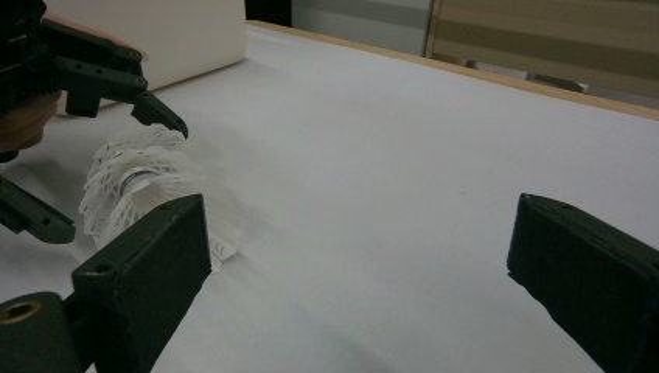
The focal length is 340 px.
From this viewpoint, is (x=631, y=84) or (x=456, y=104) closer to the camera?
(x=456, y=104)

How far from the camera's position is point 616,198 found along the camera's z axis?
0.23 meters

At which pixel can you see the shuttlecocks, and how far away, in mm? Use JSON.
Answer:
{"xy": [146, 190], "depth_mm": 165}

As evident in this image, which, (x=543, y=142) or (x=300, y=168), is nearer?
(x=300, y=168)

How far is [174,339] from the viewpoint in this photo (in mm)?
150

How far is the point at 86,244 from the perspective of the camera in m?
0.19

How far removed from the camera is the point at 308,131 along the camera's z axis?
30.2cm

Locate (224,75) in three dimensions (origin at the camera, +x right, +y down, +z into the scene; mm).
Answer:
(-126, -134, 406)

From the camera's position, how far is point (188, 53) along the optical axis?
14.66 inches

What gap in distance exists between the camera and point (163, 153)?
0.572ft

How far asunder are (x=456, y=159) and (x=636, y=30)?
4.059 feet

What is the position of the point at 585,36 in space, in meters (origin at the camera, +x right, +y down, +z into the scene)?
(0.857, -0.501, 1.121)

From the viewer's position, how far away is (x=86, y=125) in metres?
0.31

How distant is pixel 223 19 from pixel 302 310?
13.93 inches

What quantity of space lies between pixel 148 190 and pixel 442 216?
16.9 centimetres

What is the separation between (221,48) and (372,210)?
30.1 cm

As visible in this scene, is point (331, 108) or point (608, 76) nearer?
point (331, 108)

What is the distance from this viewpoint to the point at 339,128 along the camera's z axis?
305 mm
